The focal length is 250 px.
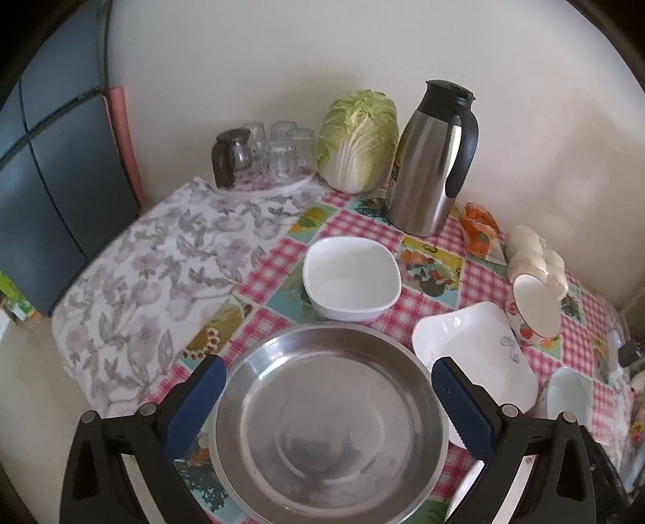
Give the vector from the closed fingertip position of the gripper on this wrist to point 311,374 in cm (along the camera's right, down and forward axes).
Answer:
(-1.7, 6.6, 13.5)

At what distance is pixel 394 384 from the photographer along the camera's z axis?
25.7cm

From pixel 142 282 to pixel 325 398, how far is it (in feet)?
1.09

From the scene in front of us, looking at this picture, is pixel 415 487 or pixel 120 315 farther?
pixel 120 315

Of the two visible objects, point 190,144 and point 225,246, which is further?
point 190,144

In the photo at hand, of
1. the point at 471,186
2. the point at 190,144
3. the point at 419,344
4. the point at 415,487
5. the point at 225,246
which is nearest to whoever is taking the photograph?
the point at 415,487

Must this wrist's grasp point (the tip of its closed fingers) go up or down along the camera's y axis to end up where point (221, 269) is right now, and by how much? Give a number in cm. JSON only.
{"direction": "up", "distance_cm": 5.7}

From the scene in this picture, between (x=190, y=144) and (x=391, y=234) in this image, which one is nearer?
(x=391, y=234)

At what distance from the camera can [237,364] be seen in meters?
0.23

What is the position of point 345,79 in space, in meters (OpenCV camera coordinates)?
(0.043, -0.474, 0.427)

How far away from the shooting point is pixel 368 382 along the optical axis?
0.854 feet

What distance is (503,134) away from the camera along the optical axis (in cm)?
35.6

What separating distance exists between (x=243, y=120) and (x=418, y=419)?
0.83m

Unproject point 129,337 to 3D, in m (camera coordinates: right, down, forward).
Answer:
(-0.282, 0.076, 0.265)

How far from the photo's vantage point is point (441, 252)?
402 mm

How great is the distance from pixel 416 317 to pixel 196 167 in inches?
38.49

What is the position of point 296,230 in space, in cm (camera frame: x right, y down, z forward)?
(-5.0, -9.0, 40.8)

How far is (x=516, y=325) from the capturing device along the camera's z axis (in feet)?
0.88

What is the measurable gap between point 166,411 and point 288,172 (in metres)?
0.50

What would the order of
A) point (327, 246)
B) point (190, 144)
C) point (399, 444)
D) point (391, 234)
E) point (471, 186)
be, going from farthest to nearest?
point (190, 144) → point (471, 186) → point (391, 234) → point (327, 246) → point (399, 444)

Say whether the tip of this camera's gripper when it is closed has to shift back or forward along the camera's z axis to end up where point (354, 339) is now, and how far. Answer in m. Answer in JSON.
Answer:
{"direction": "forward", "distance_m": 0.141}

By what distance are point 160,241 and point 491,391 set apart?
0.58 meters

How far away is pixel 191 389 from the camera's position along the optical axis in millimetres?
74

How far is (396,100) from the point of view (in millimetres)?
421

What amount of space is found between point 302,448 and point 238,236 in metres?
0.33

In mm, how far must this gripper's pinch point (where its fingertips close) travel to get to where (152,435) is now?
97

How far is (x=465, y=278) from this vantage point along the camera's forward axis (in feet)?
1.20
